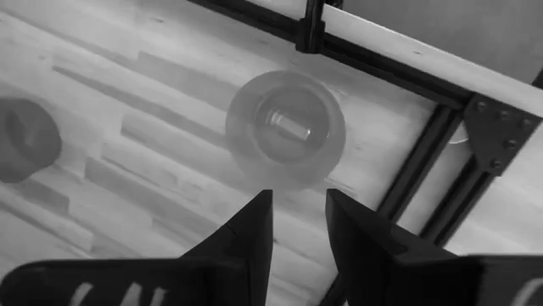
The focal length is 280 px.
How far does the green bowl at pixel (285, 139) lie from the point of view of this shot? 0.319 m
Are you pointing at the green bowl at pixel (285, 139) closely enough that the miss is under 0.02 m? no
